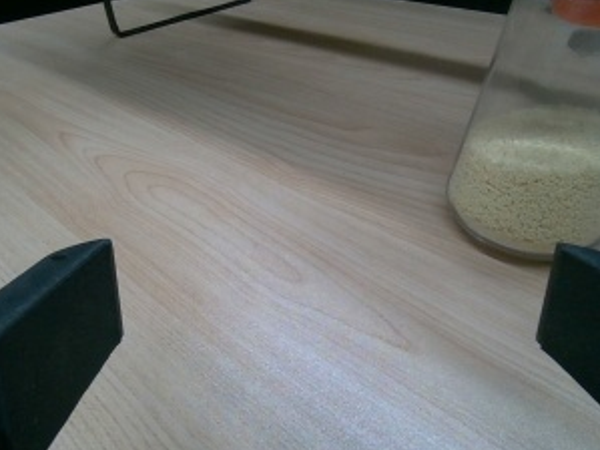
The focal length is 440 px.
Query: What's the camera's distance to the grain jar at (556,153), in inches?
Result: 6.3in.
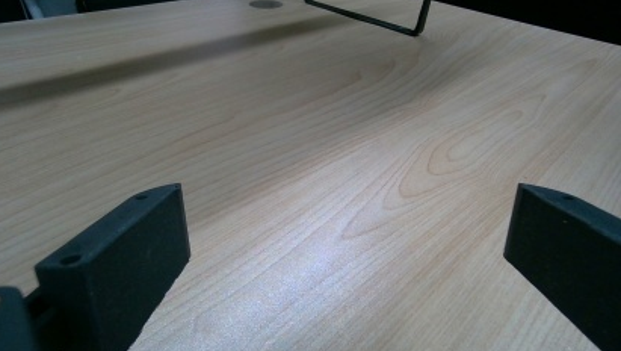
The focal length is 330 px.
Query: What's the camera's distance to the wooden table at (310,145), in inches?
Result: 7.5in.
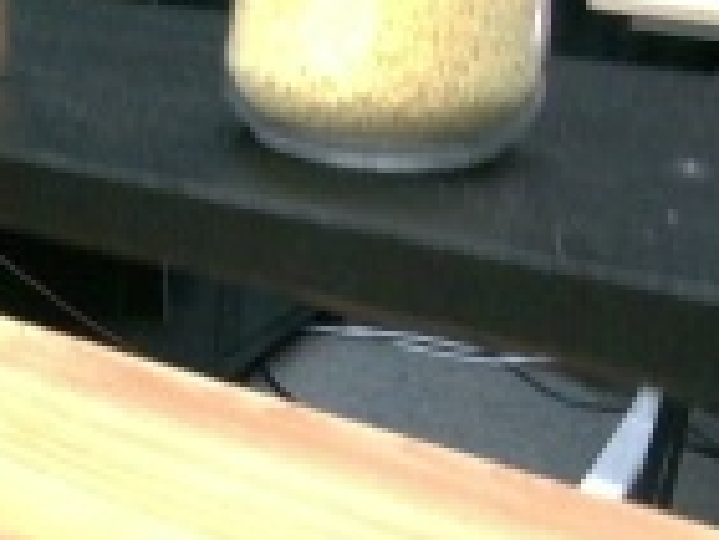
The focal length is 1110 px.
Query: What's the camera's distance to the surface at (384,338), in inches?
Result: 89.3in.
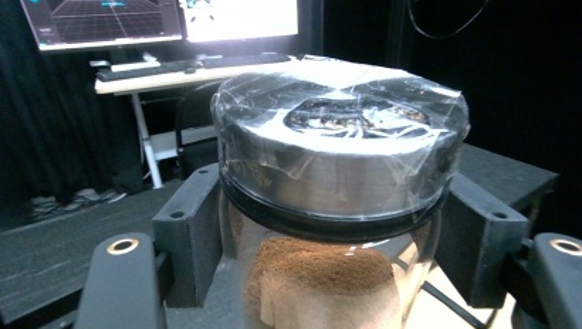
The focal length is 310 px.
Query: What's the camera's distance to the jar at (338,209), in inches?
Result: 2.4in.
